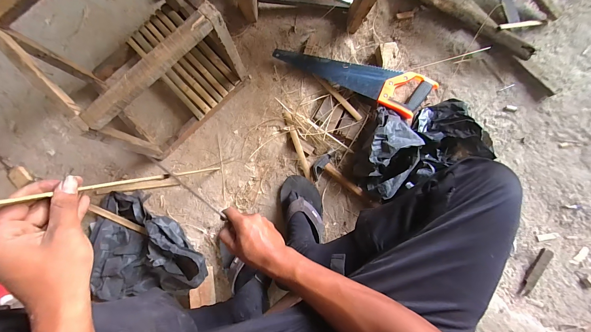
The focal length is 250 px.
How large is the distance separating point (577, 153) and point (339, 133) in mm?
640

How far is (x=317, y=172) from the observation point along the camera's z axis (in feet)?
2.264

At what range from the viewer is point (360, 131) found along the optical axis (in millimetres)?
693

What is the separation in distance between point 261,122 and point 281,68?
15.9 cm

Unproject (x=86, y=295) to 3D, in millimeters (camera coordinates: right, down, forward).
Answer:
(-203, 126, 247)

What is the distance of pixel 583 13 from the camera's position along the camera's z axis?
0.746 metres

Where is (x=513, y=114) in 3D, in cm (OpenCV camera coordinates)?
(61.8, -14.8, 71.8)

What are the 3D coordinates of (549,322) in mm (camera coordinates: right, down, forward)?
(654, 403, 651)

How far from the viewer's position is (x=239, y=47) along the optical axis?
0.715 meters

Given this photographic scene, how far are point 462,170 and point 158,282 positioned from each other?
0.701 meters

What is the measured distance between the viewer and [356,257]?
486mm

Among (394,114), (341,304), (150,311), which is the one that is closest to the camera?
(341,304)

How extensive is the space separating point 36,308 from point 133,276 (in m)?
0.417

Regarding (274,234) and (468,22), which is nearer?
(274,234)

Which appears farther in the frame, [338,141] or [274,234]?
[338,141]

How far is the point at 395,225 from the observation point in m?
0.477

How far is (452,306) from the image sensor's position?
0.369 metres

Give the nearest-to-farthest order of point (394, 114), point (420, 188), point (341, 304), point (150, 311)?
point (341, 304)
point (150, 311)
point (420, 188)
point (394, 114)

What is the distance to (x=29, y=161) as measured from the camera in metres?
0.695

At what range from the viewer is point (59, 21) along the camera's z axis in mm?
768

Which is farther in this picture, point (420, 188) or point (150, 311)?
point (420, 188)

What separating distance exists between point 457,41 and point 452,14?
0.255ft

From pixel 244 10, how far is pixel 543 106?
34.87 inches
